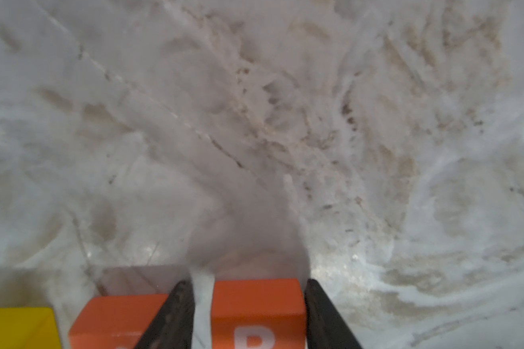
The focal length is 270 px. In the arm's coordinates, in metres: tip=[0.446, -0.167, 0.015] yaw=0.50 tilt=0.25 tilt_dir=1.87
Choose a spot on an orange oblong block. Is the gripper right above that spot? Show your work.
Orange oblong block: at (115, 319)
Spot straight below the gripper: (251, 294)
Offset right in the image ≈ -0.044 m
Offset up in the image ≈ 0.000 m
Image right, in the arm's axes = (cos(yaw), sin(yaw)) = (cos(0.50), sin(0.50)) = (0.878, 0.479)
Image up, in the arm's axes = (-sin(yaw), cos(yaw)) = (-0.479, 0.878)
Move = offset right × image right + offset up × image up = -0.044 × (0.878, 0.479) + 0.000 × (-0.479, 0.878) = (-0.039, -0.021) m
New position = tip + move = (0.446, -0.167) + (-0.039, -0.021) = (0.407, -0.188) m
Distance to move = √((-0.039)² + (-0.021)²) = 0.044 m
Lined up (within 0.02 m)? 0.044 ≥ 0.02, so no
